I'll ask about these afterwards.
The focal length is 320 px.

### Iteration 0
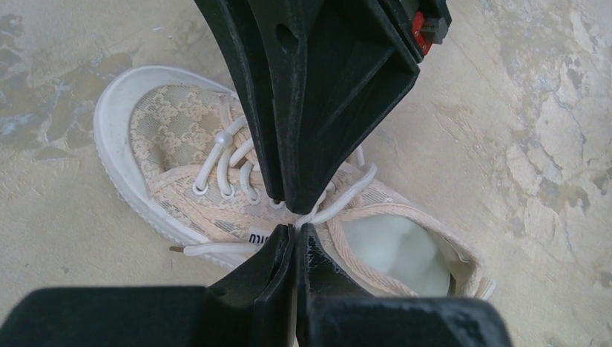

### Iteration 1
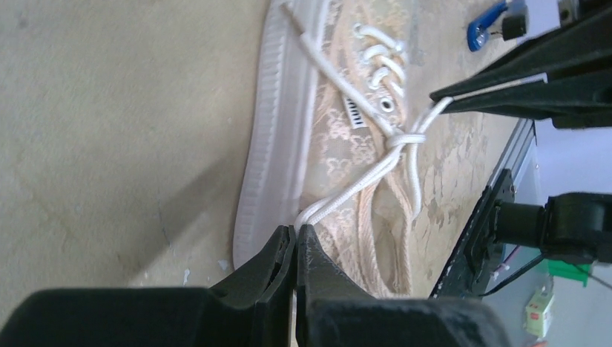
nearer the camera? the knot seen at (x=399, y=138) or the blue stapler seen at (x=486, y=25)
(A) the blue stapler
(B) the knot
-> B
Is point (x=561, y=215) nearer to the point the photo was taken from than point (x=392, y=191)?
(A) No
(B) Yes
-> A
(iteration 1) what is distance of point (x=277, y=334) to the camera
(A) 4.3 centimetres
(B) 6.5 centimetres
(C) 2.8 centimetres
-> B
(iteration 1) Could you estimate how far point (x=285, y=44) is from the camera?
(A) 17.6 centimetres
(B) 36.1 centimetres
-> A
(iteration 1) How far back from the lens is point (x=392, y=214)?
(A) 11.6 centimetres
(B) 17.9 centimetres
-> B
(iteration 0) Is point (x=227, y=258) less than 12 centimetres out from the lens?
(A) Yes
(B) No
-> B
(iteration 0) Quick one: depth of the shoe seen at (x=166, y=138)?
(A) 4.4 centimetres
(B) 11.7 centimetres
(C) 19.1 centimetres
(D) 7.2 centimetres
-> C
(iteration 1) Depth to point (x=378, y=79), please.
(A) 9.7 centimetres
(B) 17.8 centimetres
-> B
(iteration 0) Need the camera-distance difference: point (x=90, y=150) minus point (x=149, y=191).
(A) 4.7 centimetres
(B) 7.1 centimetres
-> A
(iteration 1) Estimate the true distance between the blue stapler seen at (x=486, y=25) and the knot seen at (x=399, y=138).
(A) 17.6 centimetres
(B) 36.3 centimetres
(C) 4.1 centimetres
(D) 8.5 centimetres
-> B
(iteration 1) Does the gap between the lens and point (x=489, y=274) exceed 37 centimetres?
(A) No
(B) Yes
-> B
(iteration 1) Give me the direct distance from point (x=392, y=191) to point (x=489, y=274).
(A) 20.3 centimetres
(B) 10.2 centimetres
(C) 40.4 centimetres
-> C
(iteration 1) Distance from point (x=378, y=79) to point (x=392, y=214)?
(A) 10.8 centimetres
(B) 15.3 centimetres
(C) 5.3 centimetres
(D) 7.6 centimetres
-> D
